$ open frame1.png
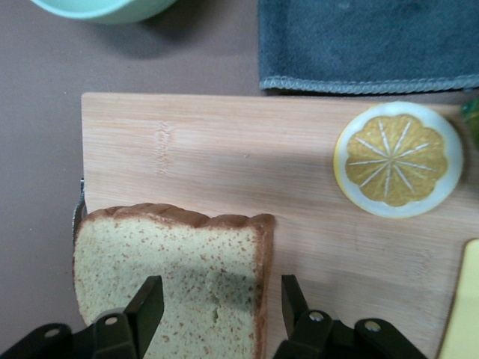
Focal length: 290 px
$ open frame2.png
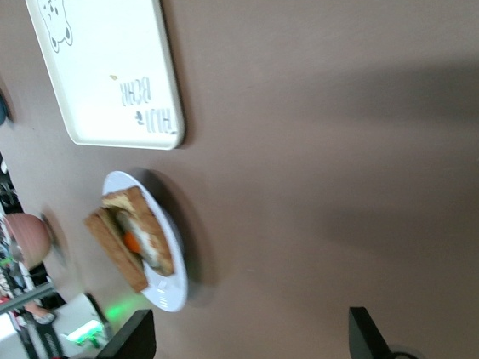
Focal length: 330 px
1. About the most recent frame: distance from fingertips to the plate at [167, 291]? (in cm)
35.9
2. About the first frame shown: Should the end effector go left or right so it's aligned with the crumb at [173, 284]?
left
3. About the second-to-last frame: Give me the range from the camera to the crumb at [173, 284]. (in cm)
18.4
